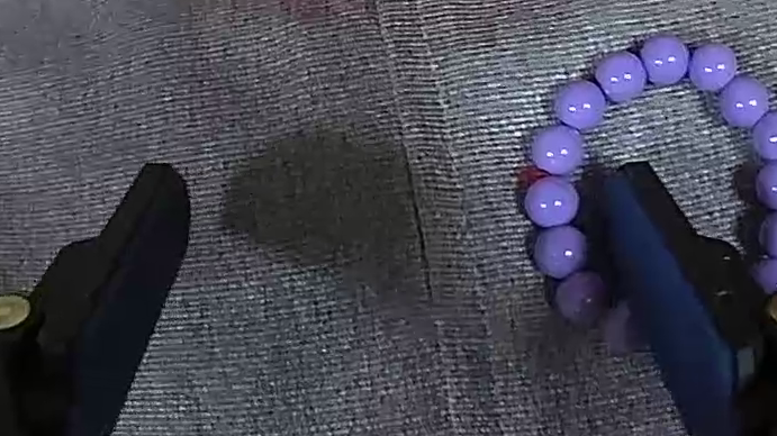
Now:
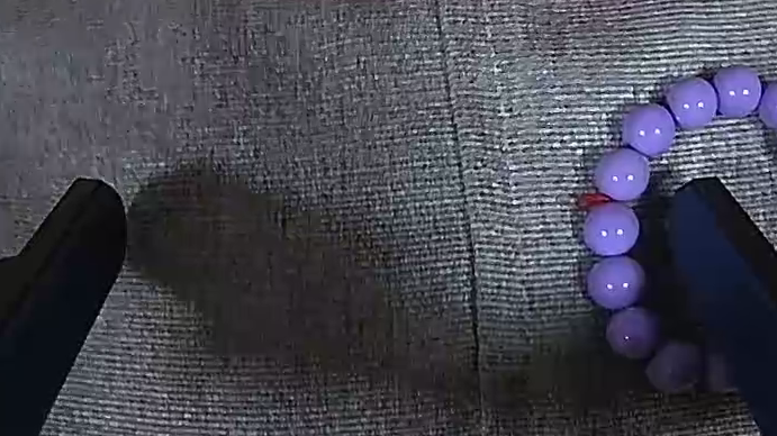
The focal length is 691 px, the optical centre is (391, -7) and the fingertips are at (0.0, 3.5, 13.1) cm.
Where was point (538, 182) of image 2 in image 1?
[479, 165]
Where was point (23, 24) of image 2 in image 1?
[15, 72]
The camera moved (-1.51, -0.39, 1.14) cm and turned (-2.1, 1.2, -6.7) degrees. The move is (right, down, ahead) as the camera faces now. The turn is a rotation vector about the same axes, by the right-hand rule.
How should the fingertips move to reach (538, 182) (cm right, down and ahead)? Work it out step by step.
In image 1: (479, 165)
Lens distortion: small
Without the rotation = (479, 165) rotated by (2.1, -1.2, 6.7) degrees = (445, 146)
Parallax in x = 445 − 538 = -93 px
Pixels from centre = 445 − 391 = 54 px
Depth = (focal length × move right − pixels from centre × move ahead) ÷ parallax = (691 × (-1.51) − 54 × 1.14) ÷ (-93) = (-1043.41 − 61.56) ÷ (-93) = -1104.97 ÷ (-93) = 11.9 cm
Right of the camera ≈ 2.6 cm
Down from the camera ≈ 3.4 cm
Offset = (right, down, depth) − fingertips = (2.6, 3.4, 11.9) − (0.0, 3.5, 13.1) = (2.6, -0.1, -1.2) cm
Would the fingertips close on that exact spot? maybe
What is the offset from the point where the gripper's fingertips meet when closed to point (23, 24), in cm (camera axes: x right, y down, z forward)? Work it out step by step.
In image 1: (15, 72)
Lens distortion: too large to triangulate
Depth ≈ 14.1 cm
Right of the camera ≈ -8.4 cm
Down from the camera ≈ 0.7 cm
Offset = (right, down, depth) − fingertips = (-8.4, 0.7, 14.1) − (0.0, 3.5, 13.1) = (-8.4, -2.8, 1.0) cm
Would the fingertips close on that exact spot? no
